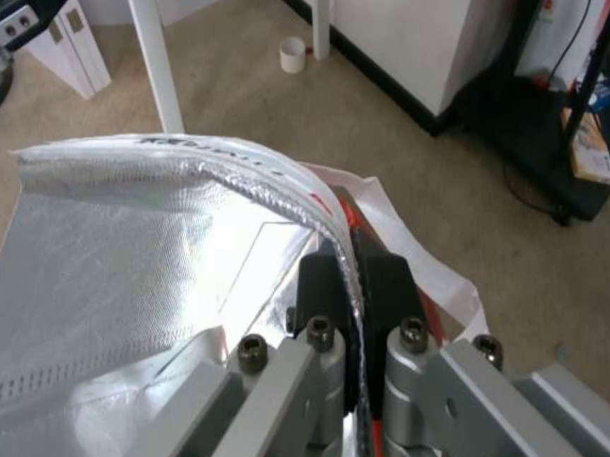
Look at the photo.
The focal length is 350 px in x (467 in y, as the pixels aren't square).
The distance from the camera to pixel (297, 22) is 1.27 m.
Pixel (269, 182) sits 0.13 m from the camera.
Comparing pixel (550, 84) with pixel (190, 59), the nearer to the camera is pixel (550, 84).
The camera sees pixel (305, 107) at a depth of 1.07 m.
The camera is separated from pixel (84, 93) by 1.08 m.
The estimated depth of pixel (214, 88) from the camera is 1.11 m.
